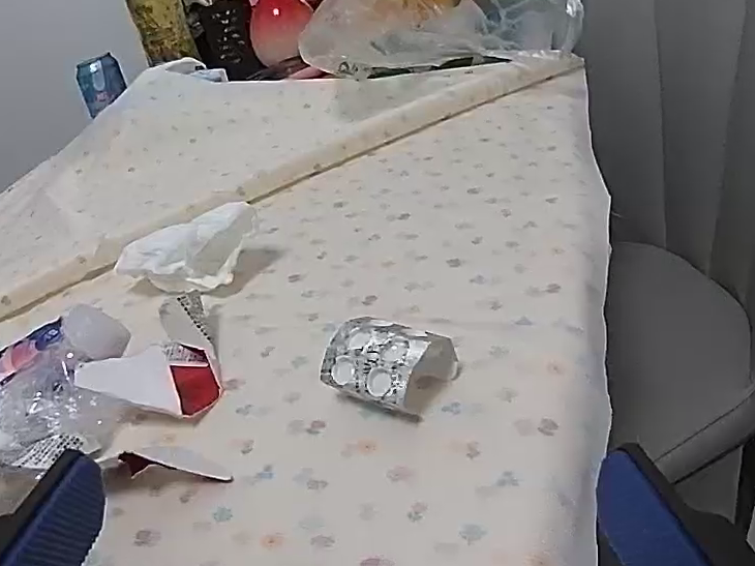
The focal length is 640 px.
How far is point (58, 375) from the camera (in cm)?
29.2
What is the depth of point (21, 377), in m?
0.29
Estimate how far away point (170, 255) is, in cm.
35.3
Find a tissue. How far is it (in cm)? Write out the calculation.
Position in the image: (191, 248)
Edge pixels: (178, 224), (205, 294)
Size in the image = √((205 − 178)² + (294 − 224)²) = 75 px
Actual size ≈ 4.4 cm
Depth = focal length × actual size ÷ size in the image = 640 × 4.4 ÷ 75 = 37.5 cm
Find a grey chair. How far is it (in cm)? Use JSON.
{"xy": [728, 138], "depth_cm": 64.4}
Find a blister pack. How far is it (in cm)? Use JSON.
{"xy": [385, 364], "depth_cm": 23.2}
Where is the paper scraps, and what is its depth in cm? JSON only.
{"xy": [158, 376], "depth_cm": 25.9}
